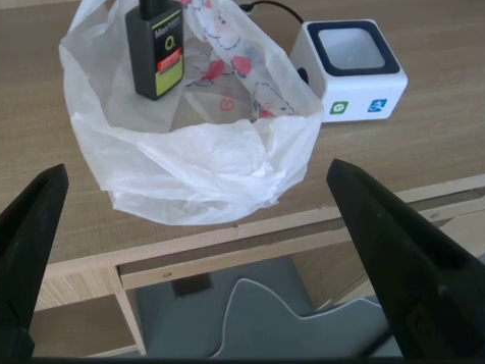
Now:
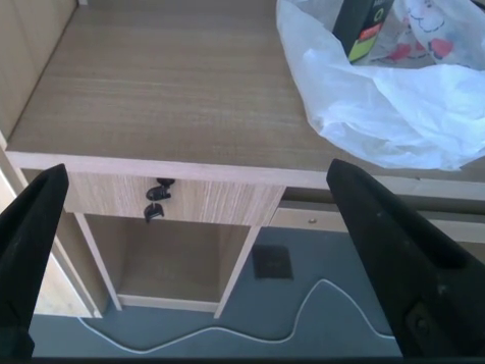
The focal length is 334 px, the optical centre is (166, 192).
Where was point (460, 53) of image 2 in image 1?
[259, 69]
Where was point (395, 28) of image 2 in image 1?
[204, 45]
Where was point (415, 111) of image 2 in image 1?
[189, 175]
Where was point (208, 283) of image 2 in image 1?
[121, 326]
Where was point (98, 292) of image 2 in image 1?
out of view
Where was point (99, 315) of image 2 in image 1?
out of view
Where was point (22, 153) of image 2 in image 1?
out of view
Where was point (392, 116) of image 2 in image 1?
[173, 181]
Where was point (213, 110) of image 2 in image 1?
[3, 195]
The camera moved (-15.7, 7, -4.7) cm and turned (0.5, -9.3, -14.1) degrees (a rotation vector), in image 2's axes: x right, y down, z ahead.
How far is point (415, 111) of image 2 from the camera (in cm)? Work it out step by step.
In image 1: (189, 175)
Lens distortion: small
Without the rotation = (189, 175) rotated by (-0.5, 9.3, 14.1) degrees = (247, 191)
Parallax in x = 247 - 415 = -168 px
Pixels from centre = 247 - 166 = 81 px
Depth = (focal length × move right - pixels from centre × move ahead) / parallax = (334 × (-15.7) - 81 × (-4.7)) / (-168) = (-5243.8 - (-380.7)) / (-168) = -4863.1 / (-168) = 28.9 cm
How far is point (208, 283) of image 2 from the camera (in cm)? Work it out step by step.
In image 1: (121, 326)
Lens distortion: small
Without the rotation = (121, 326) rotated by (-0.5, 9.3, 14.1) degrees = (144, 319)
Parallax in x = 144 - 208 = -64 px
Pixels from centre = 144 - 166 = -22 px
Depth = (focal length × move right - pixels from centre × move ahead) / parallax = (334 × (-15.7) - (-22) × (-4.7)) / (-64) = (-5243.8 - 103.4) / (-64) = -5347.2 / (-64) = 83.5 cm
